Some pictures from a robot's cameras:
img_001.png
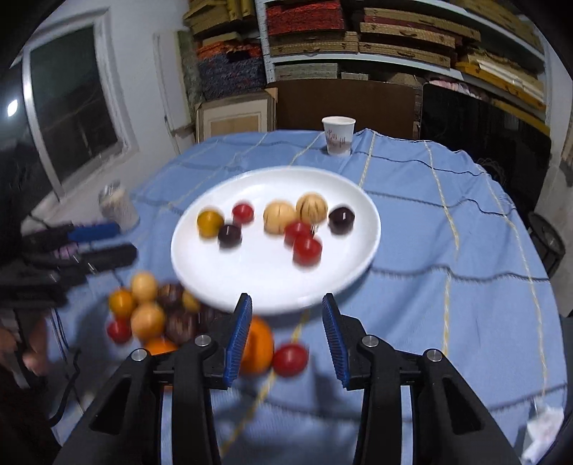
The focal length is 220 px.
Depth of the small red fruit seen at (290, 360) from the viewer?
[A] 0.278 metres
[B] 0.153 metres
[B]
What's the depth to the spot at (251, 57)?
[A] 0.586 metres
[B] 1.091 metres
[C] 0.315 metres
[B]
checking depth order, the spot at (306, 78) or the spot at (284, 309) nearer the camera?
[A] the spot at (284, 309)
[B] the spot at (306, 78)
[A]
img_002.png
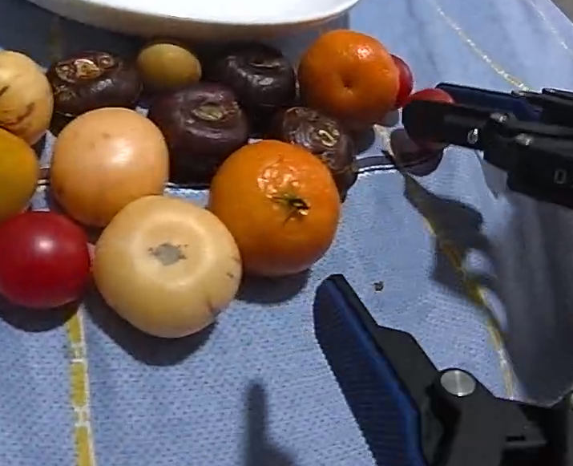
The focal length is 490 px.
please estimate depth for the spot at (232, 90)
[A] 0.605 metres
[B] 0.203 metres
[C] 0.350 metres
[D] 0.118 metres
[B]
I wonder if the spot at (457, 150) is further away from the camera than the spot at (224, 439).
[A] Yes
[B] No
[A]
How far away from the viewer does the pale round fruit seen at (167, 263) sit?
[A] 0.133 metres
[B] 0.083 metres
[A]
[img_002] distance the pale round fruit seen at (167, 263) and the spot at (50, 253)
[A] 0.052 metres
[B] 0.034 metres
[B]
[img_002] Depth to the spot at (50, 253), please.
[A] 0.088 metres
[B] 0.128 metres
[B]
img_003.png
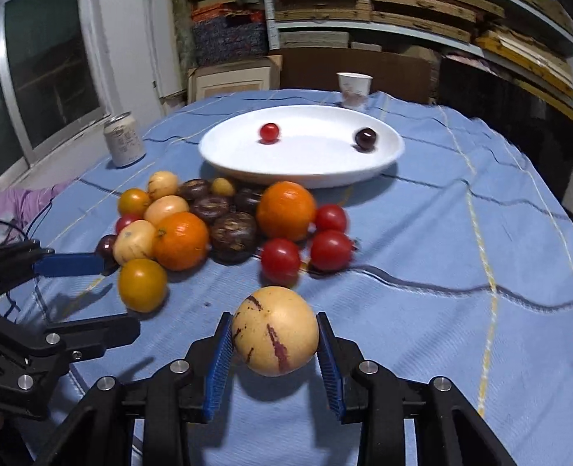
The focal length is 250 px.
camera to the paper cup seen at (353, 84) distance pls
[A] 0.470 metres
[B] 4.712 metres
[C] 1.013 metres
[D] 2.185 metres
[A]
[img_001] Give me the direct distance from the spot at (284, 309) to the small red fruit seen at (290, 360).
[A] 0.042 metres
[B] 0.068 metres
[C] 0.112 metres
[A]
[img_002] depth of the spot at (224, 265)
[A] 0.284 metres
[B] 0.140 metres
[B]
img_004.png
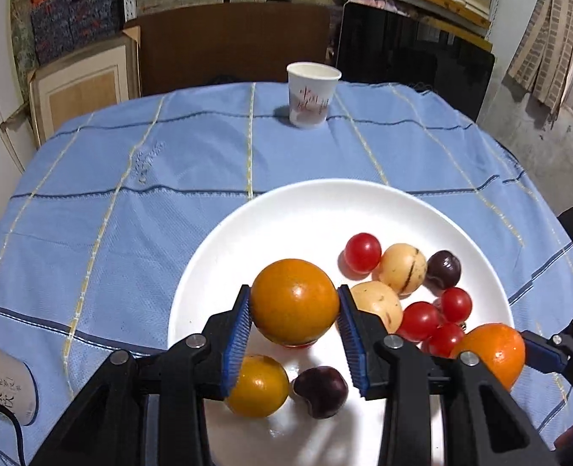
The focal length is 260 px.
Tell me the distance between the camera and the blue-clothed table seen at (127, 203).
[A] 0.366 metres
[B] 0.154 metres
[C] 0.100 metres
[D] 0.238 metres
[D]
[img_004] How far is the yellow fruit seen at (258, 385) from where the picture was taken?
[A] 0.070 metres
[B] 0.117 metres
[B]
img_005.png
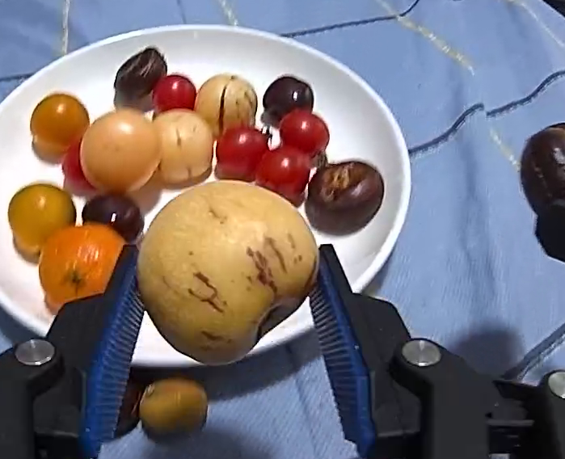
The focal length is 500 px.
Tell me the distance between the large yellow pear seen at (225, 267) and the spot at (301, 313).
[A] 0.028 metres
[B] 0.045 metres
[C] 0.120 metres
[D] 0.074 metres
[C]
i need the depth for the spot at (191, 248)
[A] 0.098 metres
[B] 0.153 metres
[A]
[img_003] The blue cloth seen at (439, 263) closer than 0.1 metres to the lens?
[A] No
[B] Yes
[A]
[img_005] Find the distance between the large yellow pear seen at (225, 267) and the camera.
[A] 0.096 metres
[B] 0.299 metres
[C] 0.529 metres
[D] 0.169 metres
[A]
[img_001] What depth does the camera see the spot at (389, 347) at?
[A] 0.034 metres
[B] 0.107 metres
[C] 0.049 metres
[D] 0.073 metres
[D]
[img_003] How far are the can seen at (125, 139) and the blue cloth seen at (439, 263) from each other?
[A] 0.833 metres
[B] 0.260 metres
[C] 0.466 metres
[C]
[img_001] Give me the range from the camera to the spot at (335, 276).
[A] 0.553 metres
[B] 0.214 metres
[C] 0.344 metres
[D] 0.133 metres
[B]
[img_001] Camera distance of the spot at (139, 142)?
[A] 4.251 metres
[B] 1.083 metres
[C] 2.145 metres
[B]
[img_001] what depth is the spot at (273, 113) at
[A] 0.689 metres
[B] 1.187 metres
[B]
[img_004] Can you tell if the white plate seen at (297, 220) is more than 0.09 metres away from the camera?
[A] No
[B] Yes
[B]
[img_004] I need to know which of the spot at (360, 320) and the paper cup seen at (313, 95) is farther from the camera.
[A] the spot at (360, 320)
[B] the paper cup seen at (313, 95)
[B]
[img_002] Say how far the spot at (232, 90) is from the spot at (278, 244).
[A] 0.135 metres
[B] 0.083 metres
[B]
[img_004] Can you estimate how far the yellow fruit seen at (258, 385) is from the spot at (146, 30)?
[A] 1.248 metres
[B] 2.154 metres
[A]
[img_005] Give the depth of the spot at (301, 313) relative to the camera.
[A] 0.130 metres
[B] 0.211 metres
[B]
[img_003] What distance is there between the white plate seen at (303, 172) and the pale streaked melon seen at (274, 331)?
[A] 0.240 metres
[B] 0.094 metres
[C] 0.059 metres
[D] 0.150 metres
[D]
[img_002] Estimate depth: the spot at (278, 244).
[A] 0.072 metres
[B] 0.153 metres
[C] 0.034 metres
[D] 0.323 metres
[B]
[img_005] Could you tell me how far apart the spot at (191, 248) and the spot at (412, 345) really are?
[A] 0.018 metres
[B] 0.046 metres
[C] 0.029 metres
[B]
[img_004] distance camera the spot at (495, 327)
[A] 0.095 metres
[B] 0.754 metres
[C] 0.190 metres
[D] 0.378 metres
[A]
